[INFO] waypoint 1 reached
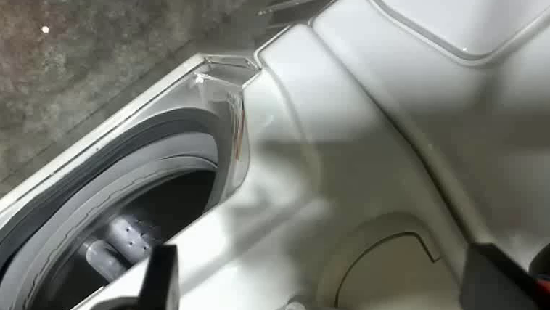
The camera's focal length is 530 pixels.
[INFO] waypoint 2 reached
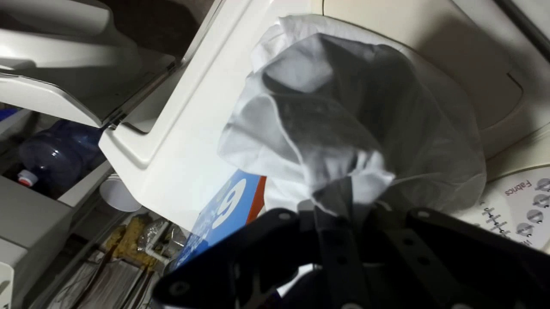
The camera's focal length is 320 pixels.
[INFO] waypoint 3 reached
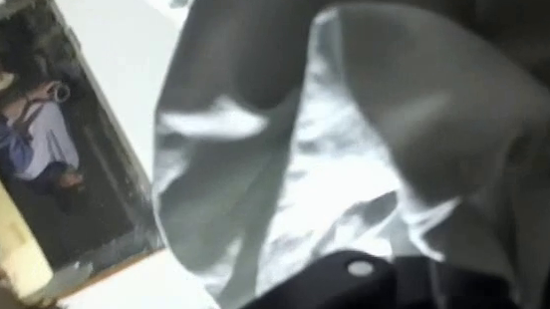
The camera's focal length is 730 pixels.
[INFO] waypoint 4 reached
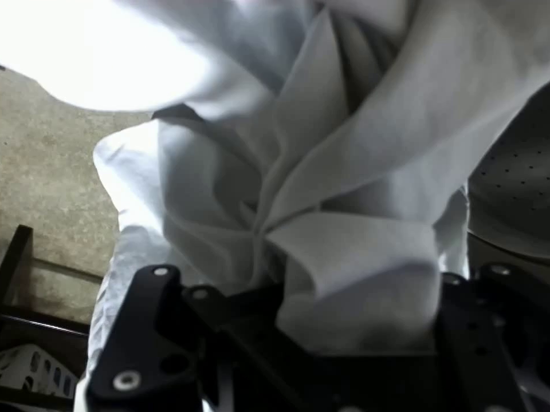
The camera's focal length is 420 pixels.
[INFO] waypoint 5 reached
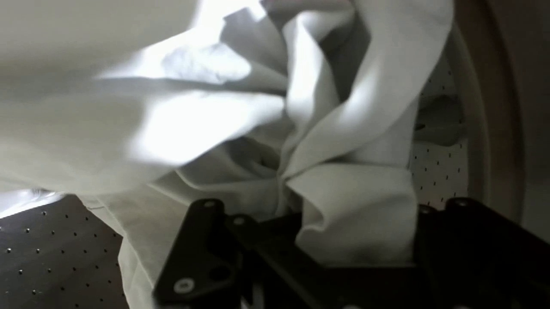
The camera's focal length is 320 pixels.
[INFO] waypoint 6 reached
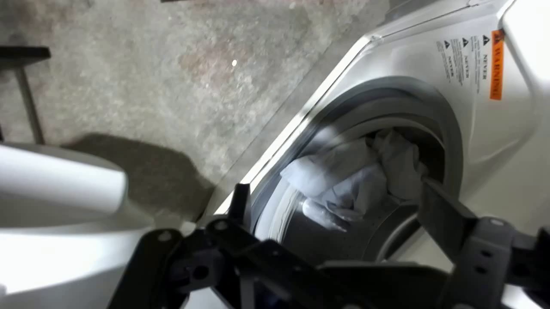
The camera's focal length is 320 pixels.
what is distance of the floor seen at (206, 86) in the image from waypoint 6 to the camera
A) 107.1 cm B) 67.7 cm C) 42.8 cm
A
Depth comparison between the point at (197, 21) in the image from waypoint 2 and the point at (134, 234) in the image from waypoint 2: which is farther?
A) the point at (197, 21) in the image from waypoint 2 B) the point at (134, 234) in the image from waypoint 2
B
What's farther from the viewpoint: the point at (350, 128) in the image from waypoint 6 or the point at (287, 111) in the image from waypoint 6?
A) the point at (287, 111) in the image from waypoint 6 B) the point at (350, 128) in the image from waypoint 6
A
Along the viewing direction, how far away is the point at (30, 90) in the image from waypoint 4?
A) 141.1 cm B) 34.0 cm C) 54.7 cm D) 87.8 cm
D
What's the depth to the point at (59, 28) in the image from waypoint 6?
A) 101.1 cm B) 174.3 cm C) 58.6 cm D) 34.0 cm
A
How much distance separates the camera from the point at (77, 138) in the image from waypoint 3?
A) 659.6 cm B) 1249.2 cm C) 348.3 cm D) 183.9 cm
D
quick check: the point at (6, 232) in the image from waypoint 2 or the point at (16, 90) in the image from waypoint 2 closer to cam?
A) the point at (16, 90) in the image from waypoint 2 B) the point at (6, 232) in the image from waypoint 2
A
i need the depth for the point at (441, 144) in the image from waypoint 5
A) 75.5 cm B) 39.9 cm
B
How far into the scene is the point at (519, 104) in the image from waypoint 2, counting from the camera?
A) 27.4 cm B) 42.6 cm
B
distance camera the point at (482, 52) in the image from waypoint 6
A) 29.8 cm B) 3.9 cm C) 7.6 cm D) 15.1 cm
A
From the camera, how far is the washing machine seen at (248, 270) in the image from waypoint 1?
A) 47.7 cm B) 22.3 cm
A
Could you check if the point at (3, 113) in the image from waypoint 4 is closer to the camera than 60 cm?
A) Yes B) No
B
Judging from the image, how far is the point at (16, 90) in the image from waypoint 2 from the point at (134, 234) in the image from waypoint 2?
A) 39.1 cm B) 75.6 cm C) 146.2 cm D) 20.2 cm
C
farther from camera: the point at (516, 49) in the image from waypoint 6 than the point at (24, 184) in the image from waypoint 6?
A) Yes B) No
B
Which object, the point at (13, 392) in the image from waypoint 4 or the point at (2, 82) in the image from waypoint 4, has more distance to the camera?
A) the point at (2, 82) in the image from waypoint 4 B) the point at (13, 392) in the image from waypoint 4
B
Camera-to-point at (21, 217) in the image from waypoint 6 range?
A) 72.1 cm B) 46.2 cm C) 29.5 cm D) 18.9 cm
B
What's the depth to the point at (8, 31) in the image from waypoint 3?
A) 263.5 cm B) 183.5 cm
B
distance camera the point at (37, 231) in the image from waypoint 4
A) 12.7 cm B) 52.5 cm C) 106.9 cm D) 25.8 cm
C
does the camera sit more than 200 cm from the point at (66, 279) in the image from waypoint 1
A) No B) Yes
A
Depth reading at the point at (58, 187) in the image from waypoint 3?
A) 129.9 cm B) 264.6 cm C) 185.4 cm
C
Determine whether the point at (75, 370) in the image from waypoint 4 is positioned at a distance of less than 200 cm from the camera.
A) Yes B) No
A
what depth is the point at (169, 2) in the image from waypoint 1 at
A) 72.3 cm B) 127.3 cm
B
